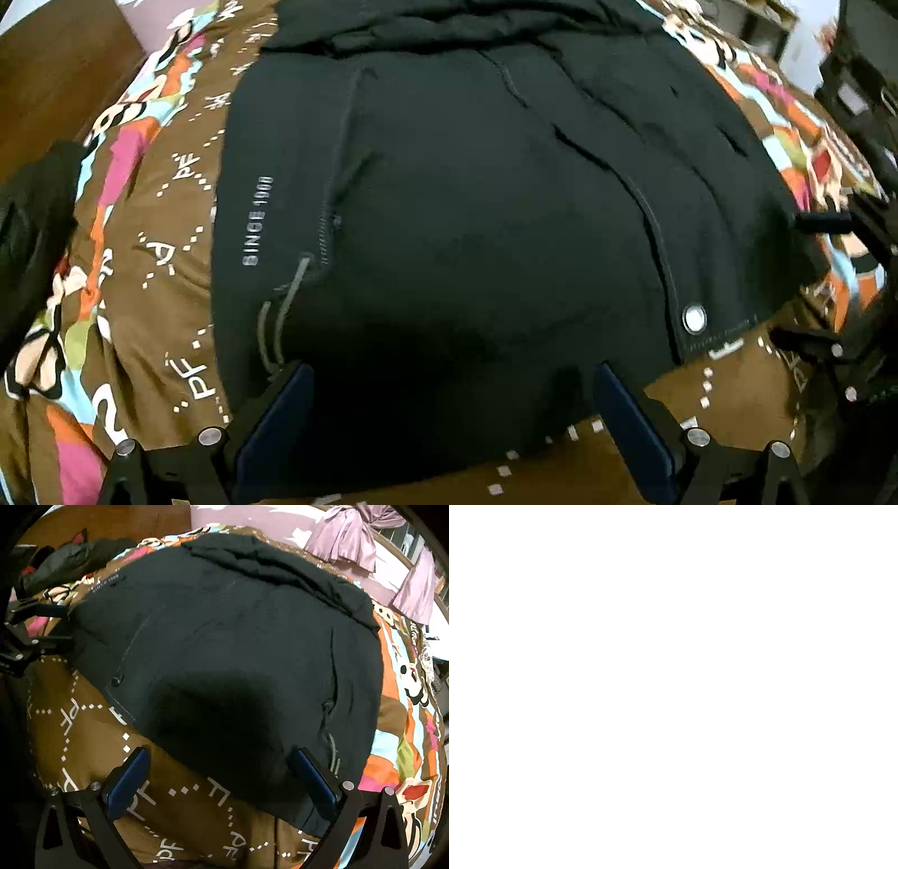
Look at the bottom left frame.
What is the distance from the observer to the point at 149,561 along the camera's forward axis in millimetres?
206

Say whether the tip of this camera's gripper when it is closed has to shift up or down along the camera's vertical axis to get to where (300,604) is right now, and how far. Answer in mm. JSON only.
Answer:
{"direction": "up", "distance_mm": 172}

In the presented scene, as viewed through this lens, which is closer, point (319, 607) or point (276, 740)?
point (276, 740)

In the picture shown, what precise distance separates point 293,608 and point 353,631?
0.350 ft

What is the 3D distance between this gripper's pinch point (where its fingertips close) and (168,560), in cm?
29.7

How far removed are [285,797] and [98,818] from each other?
0.118m

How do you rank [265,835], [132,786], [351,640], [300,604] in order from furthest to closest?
[300,604]
[351,640]
[265,835]
[132,786]

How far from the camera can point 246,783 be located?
110 millimetres

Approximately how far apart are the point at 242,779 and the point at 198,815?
4.1 centimetres

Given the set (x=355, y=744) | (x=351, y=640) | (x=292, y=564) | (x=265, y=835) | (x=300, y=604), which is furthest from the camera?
(x=292, y=564)

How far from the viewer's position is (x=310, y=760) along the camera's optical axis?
9.0cm

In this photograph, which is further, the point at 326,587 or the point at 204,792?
the point at 326,587

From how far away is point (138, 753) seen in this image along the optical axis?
9.3 cm

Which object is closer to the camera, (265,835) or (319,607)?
(265,835)

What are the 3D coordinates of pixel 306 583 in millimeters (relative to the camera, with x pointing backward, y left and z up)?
(-230, -152, 210)

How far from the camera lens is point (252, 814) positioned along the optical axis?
0.106 metres

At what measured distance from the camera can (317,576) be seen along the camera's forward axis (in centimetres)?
22.1

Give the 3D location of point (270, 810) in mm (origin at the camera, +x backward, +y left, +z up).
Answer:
(-105, -36, -83)

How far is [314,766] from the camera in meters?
0.085

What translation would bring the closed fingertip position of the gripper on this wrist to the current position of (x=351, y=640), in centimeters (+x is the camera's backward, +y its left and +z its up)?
(-4.7, -17.5, 11.6)

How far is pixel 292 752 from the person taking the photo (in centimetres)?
11.6

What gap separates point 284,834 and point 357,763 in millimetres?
98

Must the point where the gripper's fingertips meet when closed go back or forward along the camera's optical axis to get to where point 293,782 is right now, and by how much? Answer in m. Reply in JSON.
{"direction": "back", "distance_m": 0.020}

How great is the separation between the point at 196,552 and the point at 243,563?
0.360 feet

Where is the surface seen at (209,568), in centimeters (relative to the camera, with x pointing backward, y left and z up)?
(-22.3, 2.0, 21.4)

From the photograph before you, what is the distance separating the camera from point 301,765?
9.7cm

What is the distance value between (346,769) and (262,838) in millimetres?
97
